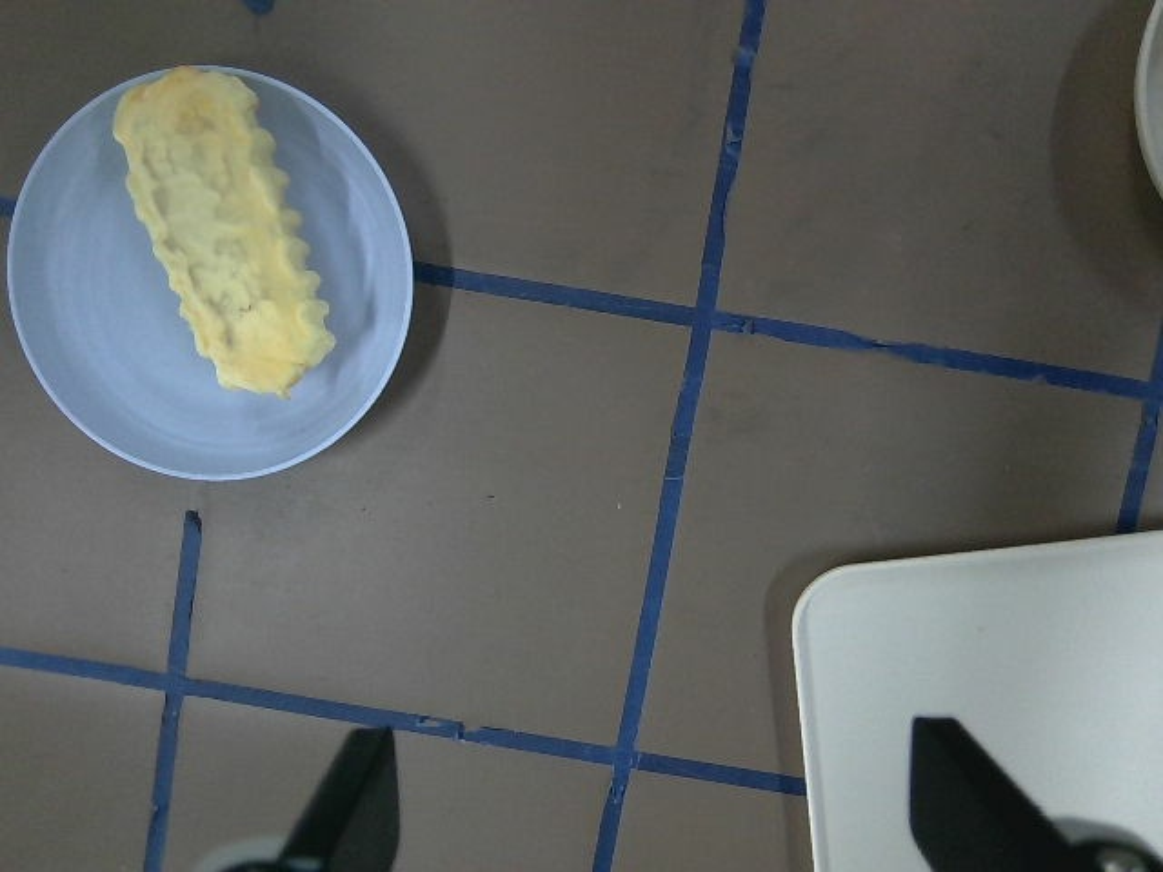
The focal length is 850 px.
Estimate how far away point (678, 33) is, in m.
0.42
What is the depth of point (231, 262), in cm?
38.8
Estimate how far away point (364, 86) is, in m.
0.43
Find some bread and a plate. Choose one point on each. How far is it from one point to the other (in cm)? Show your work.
Bread: at (220, 226), depth ≈ 38.6 cm
Plate: at (109, 364), depth ≈ 43.4 cm
Offset in the image plane ≈ 9.8 cm
Depth offset = 43.4 − 38.6 = 4.8 cm
Total distance = √(offset in the image plane² + depth offset²) = √(9.8² + 4.8²) = 10.9 cm
